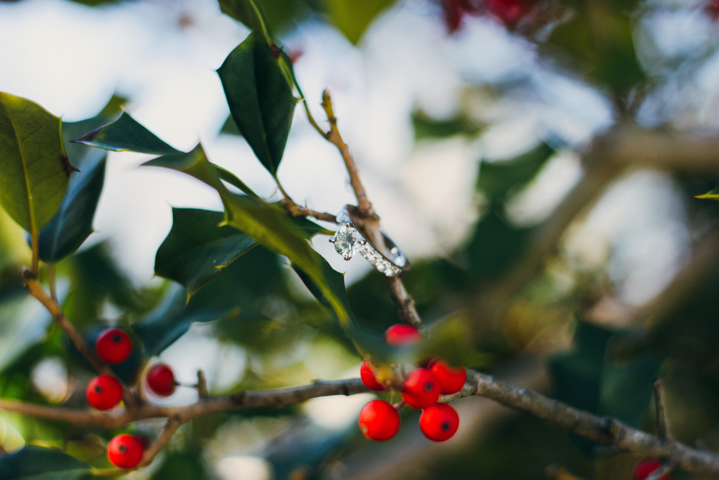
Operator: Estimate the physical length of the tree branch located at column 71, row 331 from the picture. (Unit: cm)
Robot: 5.0 cm
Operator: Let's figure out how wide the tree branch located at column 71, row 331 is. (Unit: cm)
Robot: 0.3 cm
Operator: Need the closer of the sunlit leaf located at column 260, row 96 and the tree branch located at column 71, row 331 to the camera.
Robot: the sunlit leaf
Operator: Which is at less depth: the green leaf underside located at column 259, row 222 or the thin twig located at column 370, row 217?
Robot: the green leaf underside
